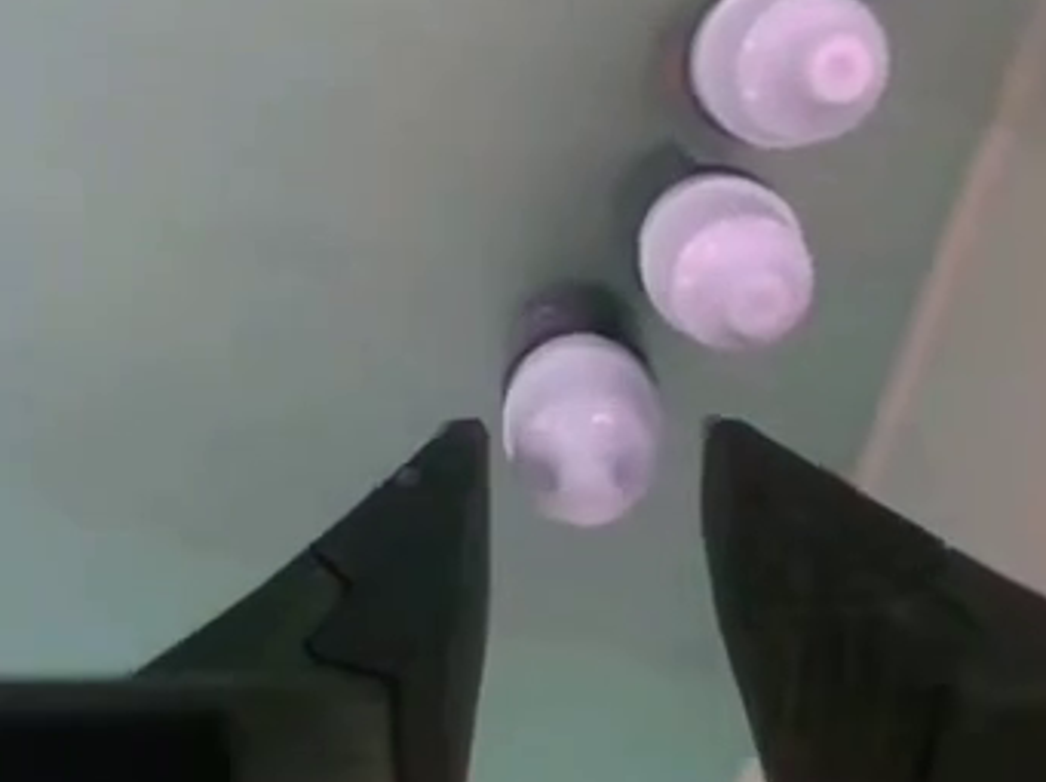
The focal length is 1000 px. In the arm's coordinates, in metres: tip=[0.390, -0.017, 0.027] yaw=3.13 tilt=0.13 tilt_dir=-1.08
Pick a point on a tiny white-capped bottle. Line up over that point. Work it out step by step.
Tiny white-capped bottle: pixel (725, 253)
Spot straight below the gripper: (622, 476)
Error right in the image ≈ 0.009 m
Error up in the image ≈ 0.026 m
Image right, in the arm's axes = (cos(yaw), sin(yaw)) = (cos(3.13), sin(3.13)) = (-1.000, 0.012)
Image up, in the arm's axes = (-sin(yaw), cos(yaw)) = (-0.012, -1.000)
Move = error right × image right + error up × image up = 0.009 × (-1.000, 0.012) + 0.026 × (-0.012, -1.000) = (-0.009, -0.026) m
Target = tip + move = (0.390, -0.017) + (-0.009, -0.026) = (0.381, -0.043) m
Length of the move = √((-0.009)² + (-0.026)²) = 0.028 m
Lined up before the move (within 0.02 m)? 0.028 ≥ 0.02, so no
